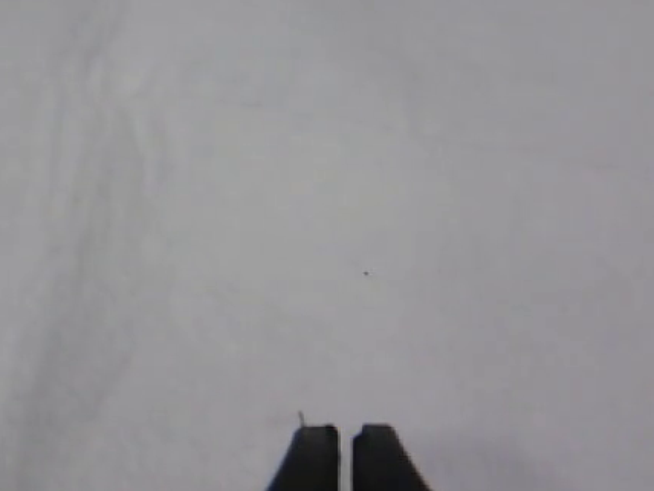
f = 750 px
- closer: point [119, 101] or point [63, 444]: Point [63, 444].
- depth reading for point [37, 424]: 21.0 centimeters.
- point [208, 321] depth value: 24.1 centimeters.
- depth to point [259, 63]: 32.0 centimeters.
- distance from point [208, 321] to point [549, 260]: 13.5 centimeters.
